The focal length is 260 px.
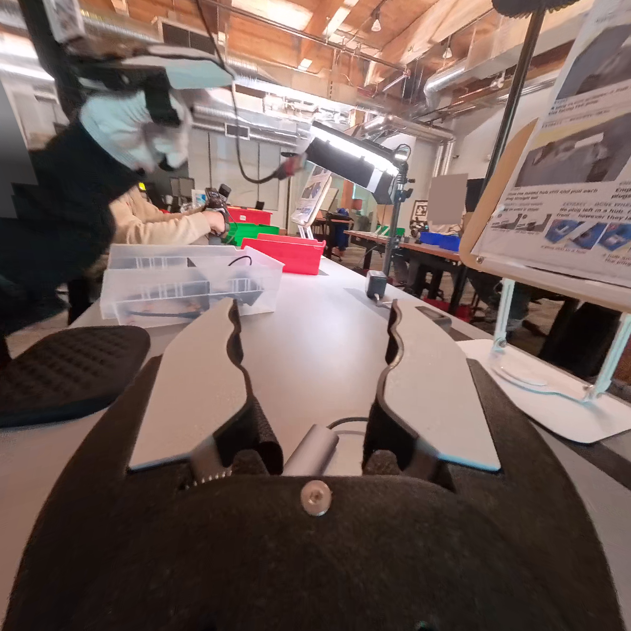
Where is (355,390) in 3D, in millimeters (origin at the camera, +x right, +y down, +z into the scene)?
(51, 96, 339)

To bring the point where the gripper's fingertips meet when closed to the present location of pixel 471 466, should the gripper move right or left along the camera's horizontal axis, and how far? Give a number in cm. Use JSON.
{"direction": "right", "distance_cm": 3.5}

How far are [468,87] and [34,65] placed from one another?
6290mm

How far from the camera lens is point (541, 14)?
44.39 inches

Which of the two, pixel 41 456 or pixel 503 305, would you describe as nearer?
pixel 41 456

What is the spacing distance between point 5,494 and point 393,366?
0.29 metres

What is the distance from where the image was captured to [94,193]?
0.31 m

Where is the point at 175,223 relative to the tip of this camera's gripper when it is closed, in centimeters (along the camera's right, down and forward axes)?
(-46.2, -29.5, 72.6)

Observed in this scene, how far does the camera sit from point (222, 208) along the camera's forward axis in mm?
993

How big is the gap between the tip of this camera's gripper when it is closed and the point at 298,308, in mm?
452

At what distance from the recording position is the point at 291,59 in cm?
437.8

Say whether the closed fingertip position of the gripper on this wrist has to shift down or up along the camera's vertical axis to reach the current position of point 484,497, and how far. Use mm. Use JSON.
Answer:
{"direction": "down", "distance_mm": 45}

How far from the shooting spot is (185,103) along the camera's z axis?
0.872 ft

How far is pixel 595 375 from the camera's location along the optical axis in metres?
1.61

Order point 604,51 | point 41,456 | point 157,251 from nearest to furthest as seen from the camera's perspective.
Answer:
point 41,456
point 604,51
point 157,251

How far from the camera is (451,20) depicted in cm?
307.2

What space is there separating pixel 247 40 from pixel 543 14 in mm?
4625

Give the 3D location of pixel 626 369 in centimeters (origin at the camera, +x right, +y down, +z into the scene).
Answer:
(219.4, 37.9, 186.9)

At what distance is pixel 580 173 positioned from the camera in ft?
1.09

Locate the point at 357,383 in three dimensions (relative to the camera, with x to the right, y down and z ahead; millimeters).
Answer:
(56, 91, 353)

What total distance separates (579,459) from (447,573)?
356mm

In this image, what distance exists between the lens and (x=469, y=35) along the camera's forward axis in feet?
12.18

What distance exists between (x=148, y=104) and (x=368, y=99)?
5.70 metres

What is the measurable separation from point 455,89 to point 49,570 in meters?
5.80

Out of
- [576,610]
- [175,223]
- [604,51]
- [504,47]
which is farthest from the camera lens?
[504,47]

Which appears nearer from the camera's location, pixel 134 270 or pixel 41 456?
pixel 41 456

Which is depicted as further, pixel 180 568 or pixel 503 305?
pixel 503 305
